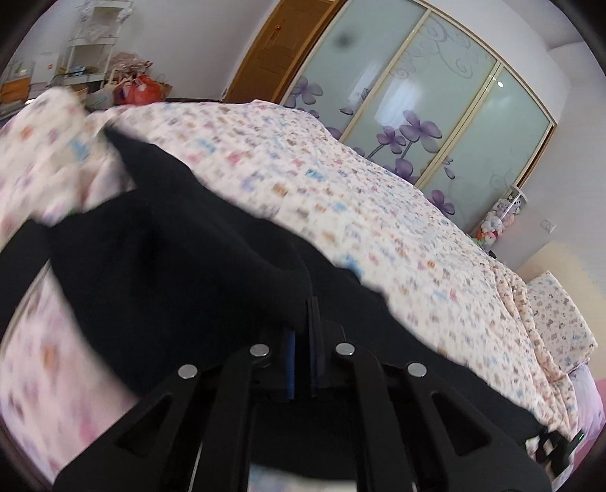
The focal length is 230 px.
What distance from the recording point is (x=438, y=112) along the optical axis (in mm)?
1584

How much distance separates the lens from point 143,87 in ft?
3.41

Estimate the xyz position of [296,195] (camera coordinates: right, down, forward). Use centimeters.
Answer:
(-1.2, -10.2, 45.3)

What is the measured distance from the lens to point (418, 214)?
3.128ft

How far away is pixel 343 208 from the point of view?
0.52 m

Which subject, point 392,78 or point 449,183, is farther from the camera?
point 449,183

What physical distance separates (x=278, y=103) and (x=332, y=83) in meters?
0.57

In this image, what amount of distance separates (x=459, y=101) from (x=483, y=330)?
6.777 ft

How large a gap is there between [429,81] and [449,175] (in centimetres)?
91.8

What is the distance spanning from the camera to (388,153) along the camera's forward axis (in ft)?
6.33

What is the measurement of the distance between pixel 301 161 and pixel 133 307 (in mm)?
561

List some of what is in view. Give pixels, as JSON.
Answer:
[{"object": "pillow", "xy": [561, 314]}]

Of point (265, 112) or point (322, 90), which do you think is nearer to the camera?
point (265, 112)

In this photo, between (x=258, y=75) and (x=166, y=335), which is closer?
(x=166, y=335)

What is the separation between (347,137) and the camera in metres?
1.99

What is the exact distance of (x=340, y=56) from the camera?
1.61 m

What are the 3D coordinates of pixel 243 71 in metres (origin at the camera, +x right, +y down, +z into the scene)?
(-0.766, -2.272, 2.310)

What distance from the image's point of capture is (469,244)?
1007mm
